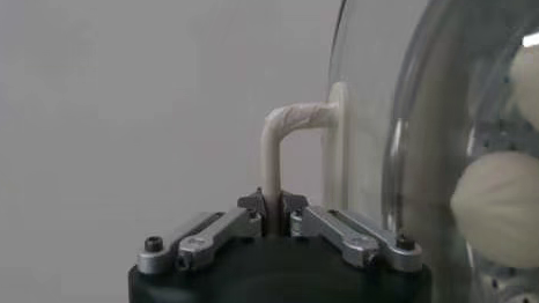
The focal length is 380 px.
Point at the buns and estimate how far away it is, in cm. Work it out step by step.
Position in the image: (507, 209)
Endpoints: (509, 152), (509, 266)
Span in pixels = 266 − 152 = 114 px
Real span ≈ 7.6 cm
Distance from the camera = focal length × real span / span in pixels = 380 × 7.6 / 114 = 25.3 cm
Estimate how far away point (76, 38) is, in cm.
55.6
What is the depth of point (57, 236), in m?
0.528
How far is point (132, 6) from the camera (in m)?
0.572
